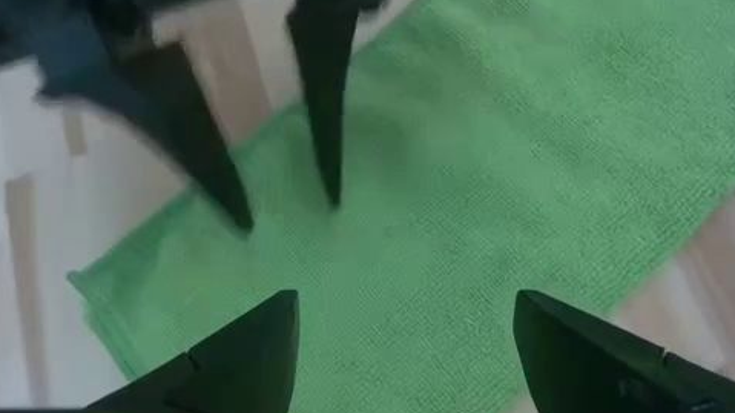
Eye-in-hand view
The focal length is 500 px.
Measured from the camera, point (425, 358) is 7 inches away.
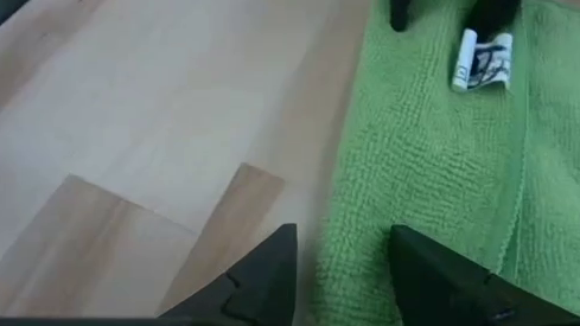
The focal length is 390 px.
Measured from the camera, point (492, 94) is 5 inches away.
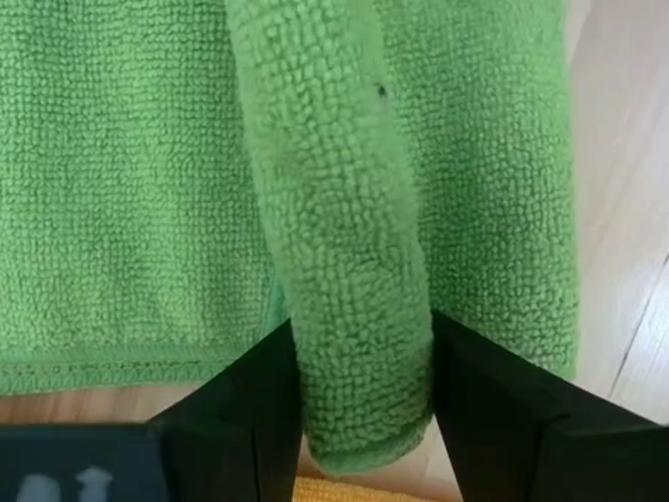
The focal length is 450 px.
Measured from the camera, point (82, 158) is 4 inches away.
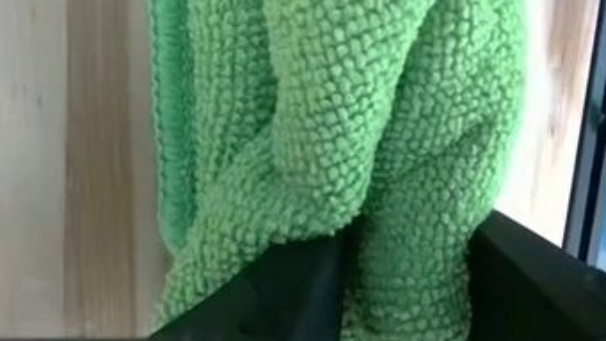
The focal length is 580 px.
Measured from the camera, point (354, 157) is 3 inches away.
